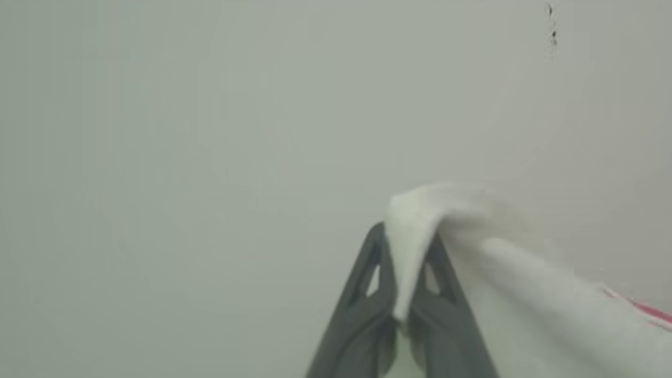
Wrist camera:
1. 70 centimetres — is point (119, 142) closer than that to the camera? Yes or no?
Yes.
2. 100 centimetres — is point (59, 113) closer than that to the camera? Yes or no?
Yes.
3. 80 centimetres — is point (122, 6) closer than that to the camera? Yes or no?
Yes.
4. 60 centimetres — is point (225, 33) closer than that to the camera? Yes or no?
Yes.
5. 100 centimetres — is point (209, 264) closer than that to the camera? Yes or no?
Yes.
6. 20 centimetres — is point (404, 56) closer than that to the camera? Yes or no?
No.
